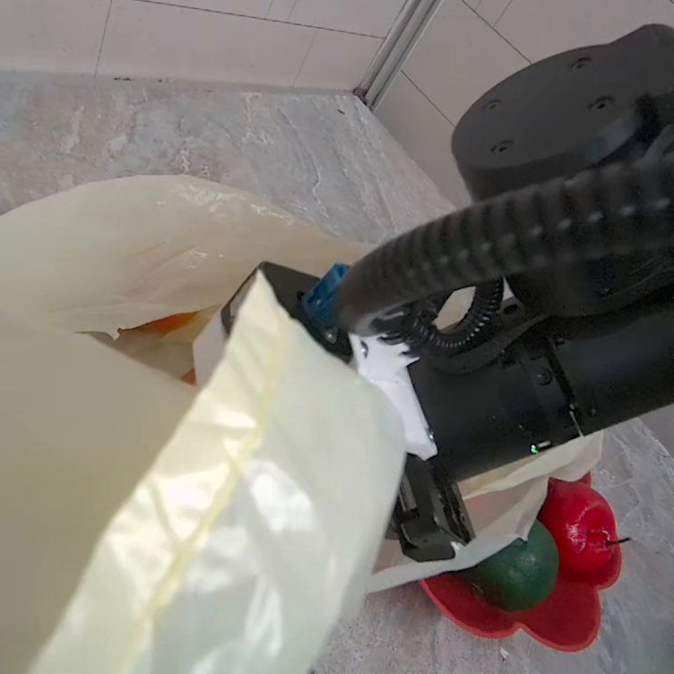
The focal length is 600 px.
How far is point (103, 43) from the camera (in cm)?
64.7
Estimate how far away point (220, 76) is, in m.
0.78
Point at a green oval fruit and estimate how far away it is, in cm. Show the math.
Position in the image: (514, 578)
Opposite edges: (483, 599), (556, 550)
Span in pixels = sqrt((556 - 483)**2 + (599 - 550)**2) = 88 px
Real span ~ 5.7 cm
Depth = focal length * real span / span in pixels = 600 * 5.7 / 88 = 38.9 cm
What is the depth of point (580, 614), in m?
0.41
